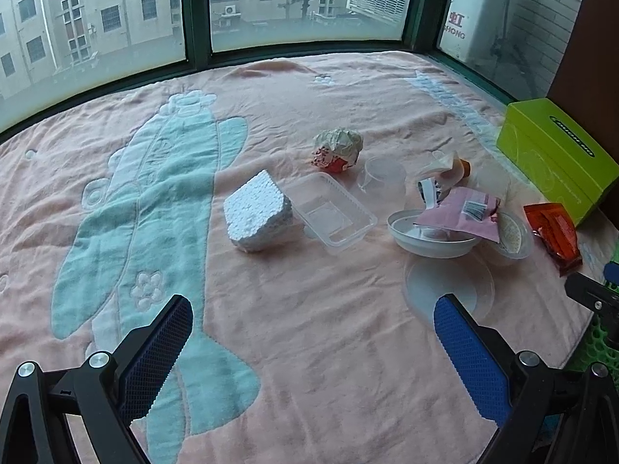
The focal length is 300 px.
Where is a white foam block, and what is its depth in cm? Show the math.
Pixel: (256, 214)
Endpoints: (228, 237), (283, 193)
Size in pixels = √((283 − 228)² + (237 − 193)²) = 70 px
True size ≈ 6.4 cm
Depth = focal length × true size / size in pixels = 300 × 6.4 / 70 = 27.4 cm
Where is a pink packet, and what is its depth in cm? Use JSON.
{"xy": [462, 215], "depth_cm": 24.2}
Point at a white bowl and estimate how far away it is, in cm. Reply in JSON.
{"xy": [430, 234], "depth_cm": 24.2}
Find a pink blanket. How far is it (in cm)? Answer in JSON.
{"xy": [311, 344], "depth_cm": 21.8}
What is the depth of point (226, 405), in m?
0.179
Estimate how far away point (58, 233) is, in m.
0.259
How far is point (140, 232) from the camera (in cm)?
27.5
